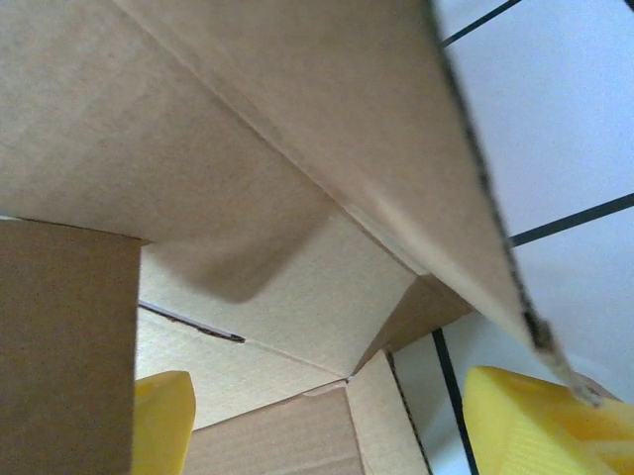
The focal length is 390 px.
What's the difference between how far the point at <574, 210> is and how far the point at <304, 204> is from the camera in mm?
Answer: 45 mm
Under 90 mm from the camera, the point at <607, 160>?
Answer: no
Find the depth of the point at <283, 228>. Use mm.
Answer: 84 mm
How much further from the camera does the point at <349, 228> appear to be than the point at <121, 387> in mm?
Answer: 23 mm
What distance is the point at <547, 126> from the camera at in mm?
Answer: 138 mm
